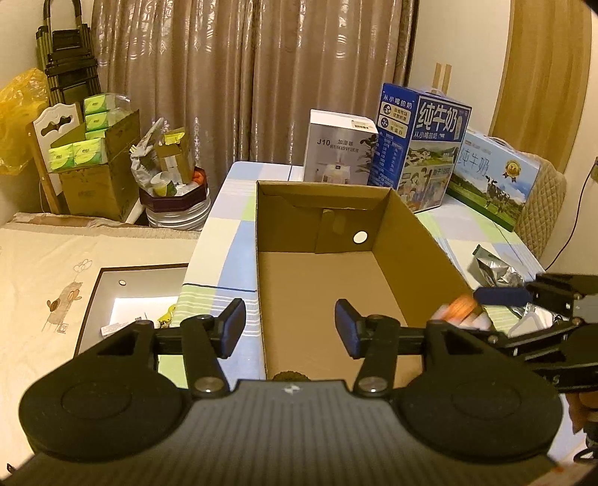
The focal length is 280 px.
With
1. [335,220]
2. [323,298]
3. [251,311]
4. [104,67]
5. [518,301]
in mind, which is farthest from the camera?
[104,67]

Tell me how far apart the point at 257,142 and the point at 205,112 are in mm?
358

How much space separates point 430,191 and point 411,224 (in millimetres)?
305

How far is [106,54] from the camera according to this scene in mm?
1172

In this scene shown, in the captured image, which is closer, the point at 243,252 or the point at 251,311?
the point at 251,311

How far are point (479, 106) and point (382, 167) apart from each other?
563mm

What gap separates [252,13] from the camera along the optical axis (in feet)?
3.53

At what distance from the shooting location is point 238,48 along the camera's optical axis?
1.20 meters

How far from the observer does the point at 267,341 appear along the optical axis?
325 mm

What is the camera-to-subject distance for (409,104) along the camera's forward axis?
436 mm

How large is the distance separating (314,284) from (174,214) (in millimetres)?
827

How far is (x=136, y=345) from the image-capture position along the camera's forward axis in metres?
0.07

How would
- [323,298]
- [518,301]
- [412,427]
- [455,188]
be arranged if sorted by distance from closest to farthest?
[412,427]
[518,301]
[323,298]
[455,188]

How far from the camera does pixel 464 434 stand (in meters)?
0.04

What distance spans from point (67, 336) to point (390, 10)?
1891 mm

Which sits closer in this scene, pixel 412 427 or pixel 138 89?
pixel 412 427

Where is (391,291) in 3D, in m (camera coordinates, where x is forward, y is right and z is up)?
(0.413, 0.156, -0.086)

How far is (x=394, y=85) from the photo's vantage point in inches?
17.83

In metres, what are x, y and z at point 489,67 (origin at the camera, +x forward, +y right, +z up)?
(0.611, 0.644, 0.551)

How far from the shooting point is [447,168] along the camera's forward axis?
58.5 cm

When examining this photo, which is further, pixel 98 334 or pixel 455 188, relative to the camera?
pixel 455 188

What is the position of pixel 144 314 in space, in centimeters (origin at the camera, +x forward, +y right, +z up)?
(61.3, -37.3, -19.8)

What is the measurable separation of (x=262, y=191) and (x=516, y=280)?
1.595 ft
